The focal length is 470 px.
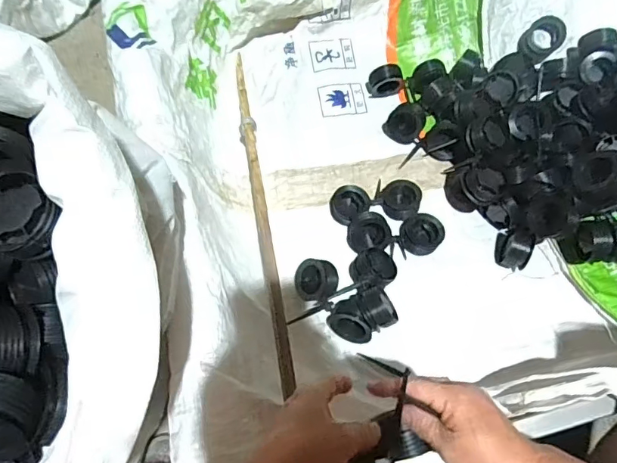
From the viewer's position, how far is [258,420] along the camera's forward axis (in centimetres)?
46.7

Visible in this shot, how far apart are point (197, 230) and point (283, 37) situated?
475 millimetres

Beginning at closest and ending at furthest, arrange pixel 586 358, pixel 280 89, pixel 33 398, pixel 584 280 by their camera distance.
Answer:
pixel 33 398, pixel 586 358, pixel 584 280, pixel 280 89

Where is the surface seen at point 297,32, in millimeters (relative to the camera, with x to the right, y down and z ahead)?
(-20, -365, 858)

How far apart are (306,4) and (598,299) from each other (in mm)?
656

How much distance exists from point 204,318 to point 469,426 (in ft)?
0.913

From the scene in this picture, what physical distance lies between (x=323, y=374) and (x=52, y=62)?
0.465 meters

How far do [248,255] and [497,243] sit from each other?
0.387 meters

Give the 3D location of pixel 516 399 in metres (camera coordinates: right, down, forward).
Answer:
(0.222, 0.180, 0.499)

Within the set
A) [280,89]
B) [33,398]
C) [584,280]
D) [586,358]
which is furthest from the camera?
[280,89]

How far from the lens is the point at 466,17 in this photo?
0.837 meters

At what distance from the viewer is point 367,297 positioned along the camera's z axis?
0.618m

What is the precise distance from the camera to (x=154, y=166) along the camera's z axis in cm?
47.1

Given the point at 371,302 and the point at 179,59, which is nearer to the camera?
the point at 371,302

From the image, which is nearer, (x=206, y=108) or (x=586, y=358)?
(x=586, y=358)

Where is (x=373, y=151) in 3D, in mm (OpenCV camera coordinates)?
(111, -137, 800)

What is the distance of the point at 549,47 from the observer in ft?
2.617

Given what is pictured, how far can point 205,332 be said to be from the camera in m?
0.490

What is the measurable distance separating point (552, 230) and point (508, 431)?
40.0 cm

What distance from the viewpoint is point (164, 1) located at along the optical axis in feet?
2.308

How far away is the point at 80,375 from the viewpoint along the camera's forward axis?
0.932 ft

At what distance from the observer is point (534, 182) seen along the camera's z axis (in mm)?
671

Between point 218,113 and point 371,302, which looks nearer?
point 371,302
